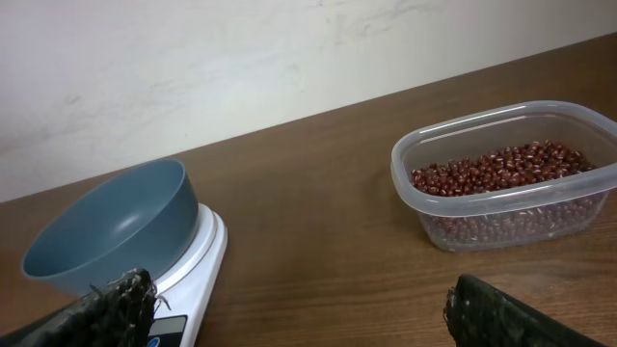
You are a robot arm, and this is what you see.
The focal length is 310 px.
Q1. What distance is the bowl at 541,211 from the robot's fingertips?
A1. Approximately 21.3 cm.

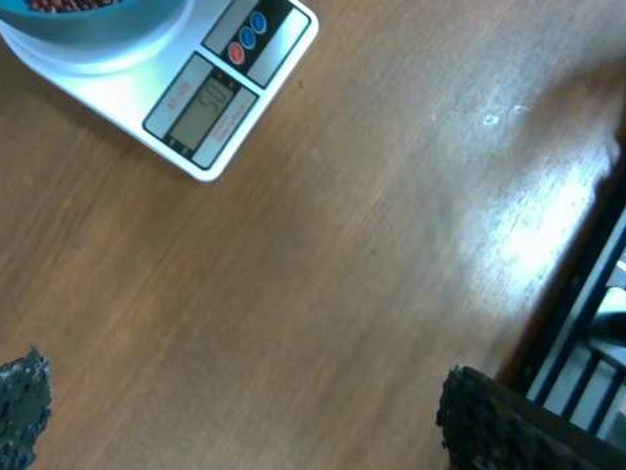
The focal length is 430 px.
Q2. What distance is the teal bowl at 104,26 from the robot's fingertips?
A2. Approximately 22.2 cm.

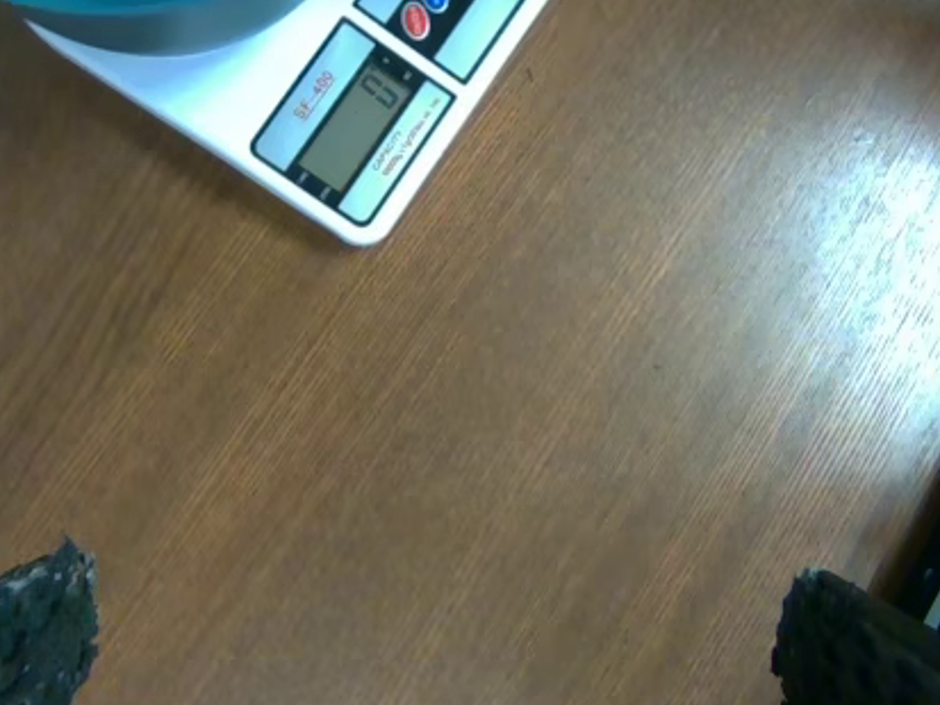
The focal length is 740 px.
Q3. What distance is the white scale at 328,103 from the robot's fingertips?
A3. Approximately 24.3 cm.

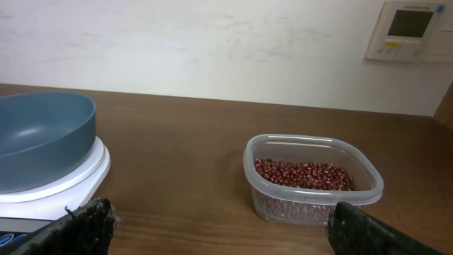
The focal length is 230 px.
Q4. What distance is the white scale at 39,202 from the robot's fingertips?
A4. Approximately 28.2 cm.

